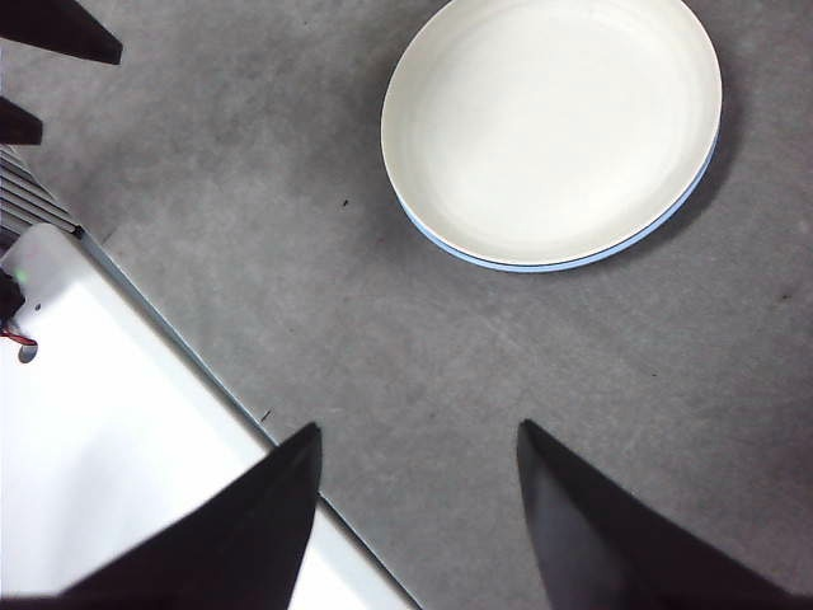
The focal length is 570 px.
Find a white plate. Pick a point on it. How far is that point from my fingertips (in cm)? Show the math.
Where the fingertips would meet: at (421, 440), depth ≈ 12.3 cm
White plate: at (549, 126), depth ≈ 37.1 cm
Forward = object depth - fingertip depth = 37.1 - 12.3 = 24.8 cm
Right of the fingertips ≈ 8.5 cm
Down from the fingertips ≈ -14.4 cm
Straight-line distance = √(forward² + right² + down²) = √(24.8² + 8.5² + (-14.4)²) = 29.9 cm
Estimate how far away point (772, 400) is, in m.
0.291
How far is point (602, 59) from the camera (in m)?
0.374
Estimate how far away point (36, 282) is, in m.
0.476
